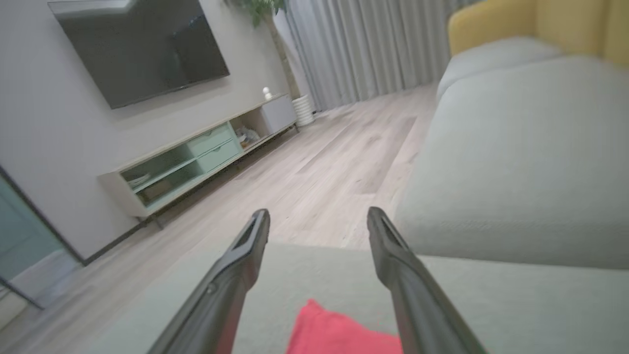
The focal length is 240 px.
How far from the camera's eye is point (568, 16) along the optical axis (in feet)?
3.58

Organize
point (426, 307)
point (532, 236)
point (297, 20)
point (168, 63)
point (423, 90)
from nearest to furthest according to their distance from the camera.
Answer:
point (426, 307) < point (532, 236) < point (168, 63) < point (423, 90) < point (297, 20)

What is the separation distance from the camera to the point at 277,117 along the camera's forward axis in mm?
2689

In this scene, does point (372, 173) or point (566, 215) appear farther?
point (372, 173)

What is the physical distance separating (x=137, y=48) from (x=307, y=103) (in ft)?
6.20

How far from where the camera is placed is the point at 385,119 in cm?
225.4

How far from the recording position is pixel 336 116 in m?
3.13

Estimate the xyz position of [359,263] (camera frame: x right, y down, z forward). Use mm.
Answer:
(63, 94, 337)

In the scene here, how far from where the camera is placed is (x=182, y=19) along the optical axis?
2.11 metres

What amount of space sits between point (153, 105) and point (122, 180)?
800 mm

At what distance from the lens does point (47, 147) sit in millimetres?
1476

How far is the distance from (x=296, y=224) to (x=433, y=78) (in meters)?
2.85

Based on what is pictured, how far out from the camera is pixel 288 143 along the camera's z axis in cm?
273.8

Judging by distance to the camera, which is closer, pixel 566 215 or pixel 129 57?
pixel 566 215

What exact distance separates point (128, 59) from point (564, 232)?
8.298 ft

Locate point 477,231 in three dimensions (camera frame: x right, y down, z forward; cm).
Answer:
(25.4, 5.5, 37.3)

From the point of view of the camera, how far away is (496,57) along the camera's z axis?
51.08 inches

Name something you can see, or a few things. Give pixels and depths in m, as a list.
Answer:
- TV console [197, 158]: 1.960 m
- garment [339, 335]: 0.186 m
